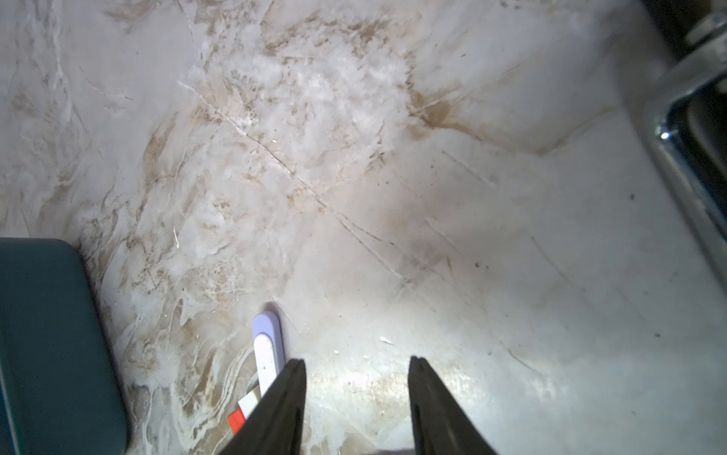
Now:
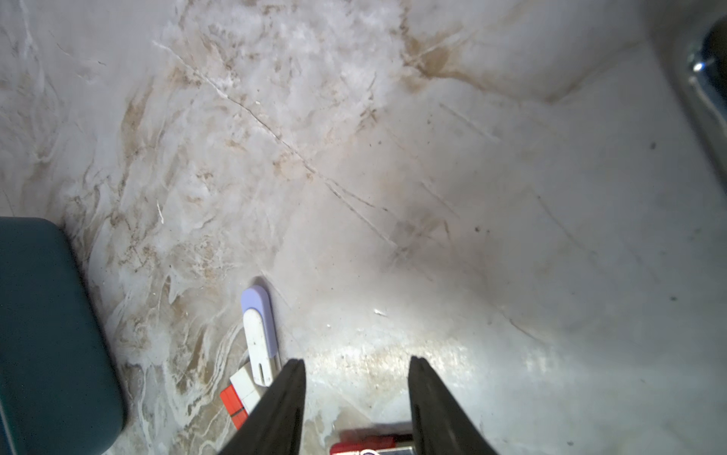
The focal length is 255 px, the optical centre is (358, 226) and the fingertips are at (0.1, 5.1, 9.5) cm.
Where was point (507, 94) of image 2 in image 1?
[502, 145]
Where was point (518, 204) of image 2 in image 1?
[514, 243]
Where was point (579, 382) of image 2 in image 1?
[575, 412]
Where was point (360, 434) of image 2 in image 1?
out of view
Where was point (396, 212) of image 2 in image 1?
[402, 247]
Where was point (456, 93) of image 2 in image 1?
[456, 142]
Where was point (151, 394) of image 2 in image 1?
[157, 416]
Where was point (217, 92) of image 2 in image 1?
[236, 129]
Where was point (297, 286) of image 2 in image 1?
[307, 312]
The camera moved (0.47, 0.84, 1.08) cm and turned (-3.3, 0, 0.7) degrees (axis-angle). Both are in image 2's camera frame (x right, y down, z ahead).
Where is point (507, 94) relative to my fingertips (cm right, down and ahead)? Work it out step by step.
Same point in image 1: (502, 145)
Lens distortion: small, but non-square pixels can throw off triangulation
Depth by eye ≈ 10.7 cm
Right of the camera ≈ 6.3 cm
Down from the camera ≈ -5.2 cm
Offset = (right, down, depth) − fingertips = (6.3, -5.2, 10.7) − (0.1, 5.1, 9.5) = (6.2, -10.3, 1.2) cm
Is that point where the fingertips would close? no
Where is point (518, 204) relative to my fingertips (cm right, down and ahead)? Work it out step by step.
Same point in image 1: (514, 243)
Lens distortion: small, but non-square pixels can throw off triangulation
Depth by eye ≈ 10.8 cm
Right of the camera = (x − centre x) × depth ÷ focal length = (518 − 358) × 10.8 ÷ 255 = 6.8 cm
Down from the camera = (y − centre y) × depth ÷ focal length = (204 − 226) × 10.8 ÷ 255 = -0.9 cm
Offset = (right, down, depth) − fingertips = (6.8, -0.9, 10.8) − (0.1, 5.1, 9.5) = (6.7, -6.0, 1.3) cm
Is that point where the fingertips would close? no
